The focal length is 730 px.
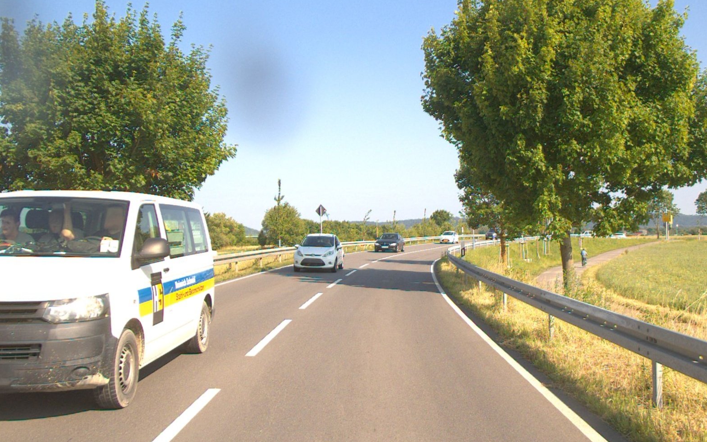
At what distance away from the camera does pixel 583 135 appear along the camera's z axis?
60.8 ft

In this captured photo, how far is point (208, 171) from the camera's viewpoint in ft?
74.9

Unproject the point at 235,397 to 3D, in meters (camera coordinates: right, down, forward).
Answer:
(-1.10, 1.57, 6.85)

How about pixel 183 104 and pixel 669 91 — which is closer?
pixel 669 91

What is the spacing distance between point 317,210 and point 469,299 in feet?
112

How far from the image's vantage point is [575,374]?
7.71 metres

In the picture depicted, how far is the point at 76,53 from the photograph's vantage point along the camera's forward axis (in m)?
22.7

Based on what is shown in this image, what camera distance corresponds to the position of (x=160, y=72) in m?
24.7

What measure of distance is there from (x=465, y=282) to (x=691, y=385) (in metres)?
16.1

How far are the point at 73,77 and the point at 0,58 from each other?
3.70 metres

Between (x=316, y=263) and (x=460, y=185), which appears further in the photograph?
(x=460, y=185)

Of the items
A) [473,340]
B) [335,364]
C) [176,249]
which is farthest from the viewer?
[473,340]

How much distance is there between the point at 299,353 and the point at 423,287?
12.2 m

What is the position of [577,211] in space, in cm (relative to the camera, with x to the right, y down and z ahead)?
(644, -27, 2068)

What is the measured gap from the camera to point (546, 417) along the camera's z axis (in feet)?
20.4

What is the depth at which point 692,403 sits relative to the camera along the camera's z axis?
620cm

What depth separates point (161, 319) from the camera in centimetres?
752

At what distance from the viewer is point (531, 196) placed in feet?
60.3

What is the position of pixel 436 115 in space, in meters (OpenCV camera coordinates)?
(2.68, -3.23, 23.46)

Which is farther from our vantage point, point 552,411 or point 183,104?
point 183,104

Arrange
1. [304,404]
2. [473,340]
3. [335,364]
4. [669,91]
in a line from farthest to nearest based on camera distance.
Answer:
[669,91], [473,340], [335,364], [304,404]

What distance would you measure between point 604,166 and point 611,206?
4.66 m

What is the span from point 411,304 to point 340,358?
7156 mm
